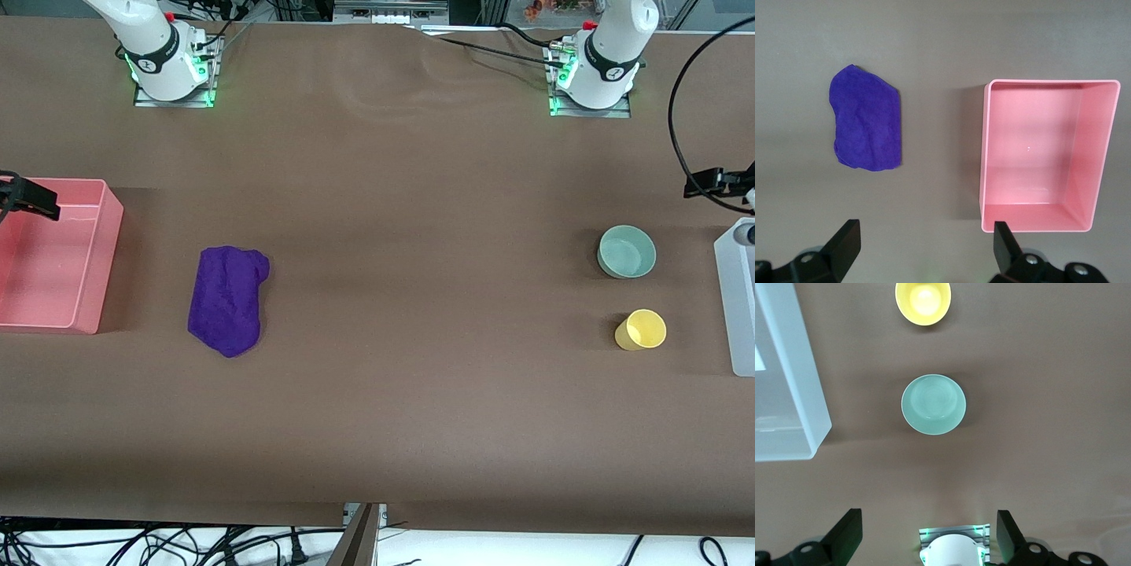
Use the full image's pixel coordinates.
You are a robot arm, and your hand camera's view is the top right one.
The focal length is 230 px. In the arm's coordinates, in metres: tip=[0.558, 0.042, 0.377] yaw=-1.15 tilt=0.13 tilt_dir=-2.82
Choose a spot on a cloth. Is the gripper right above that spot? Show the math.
Cloth: at (867, 125)
Going straight down, the gripper lands at: (940, 128)
Gap right in the picture ≈ -0.167 m
Gap up in the picture ≈ 0.010 m
Picture right, in the arm's axes = (cos(yaw), sin(yaw)) = (cos(-1.15), sin(-1.15)) = (0.408, -0.913)
Picture up, in the arm's axes = (-sin(yaw), cos(yaw)) = (0.913, 0.408)
Move = gap right · picture right + gap up · picture up = -0.167 · (0.408, -0.913) + 0.010 · (0.913, 0.408) = (-0.059, 0.157) m
New position = tip + move = (0.558, 0.042) + (-0.059, 0.157) = (0.499, 0.199) m
Distance to move = √((-0.059)² + 0.157²) = 0.168 m
Lined up (within 0.02 m)? 0.168 ≥ 0.02, so no
